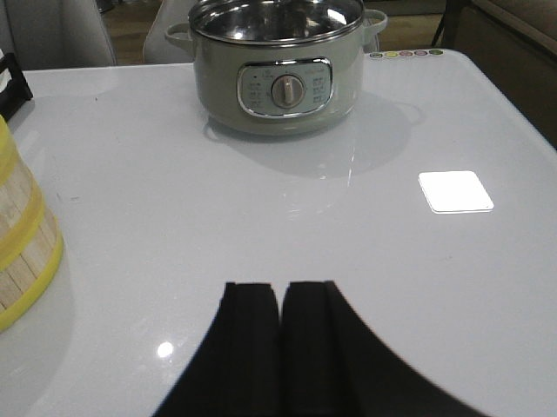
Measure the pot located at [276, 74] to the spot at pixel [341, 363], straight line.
I get 46.7 centimetres.
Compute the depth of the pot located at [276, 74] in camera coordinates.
Roughly 51.2 centimetres from the viewpoint.
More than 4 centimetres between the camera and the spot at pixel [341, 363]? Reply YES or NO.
YES
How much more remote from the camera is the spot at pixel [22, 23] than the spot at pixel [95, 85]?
It's 14.4 centimetres farther away.
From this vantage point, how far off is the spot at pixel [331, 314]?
9.9 centimetres from the camera.
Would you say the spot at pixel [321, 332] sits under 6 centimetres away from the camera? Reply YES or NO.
NO
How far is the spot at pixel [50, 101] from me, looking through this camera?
Its depth is about 71.3 centimetres.
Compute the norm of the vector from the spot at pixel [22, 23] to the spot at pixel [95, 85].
Around 30.4 centimetres.
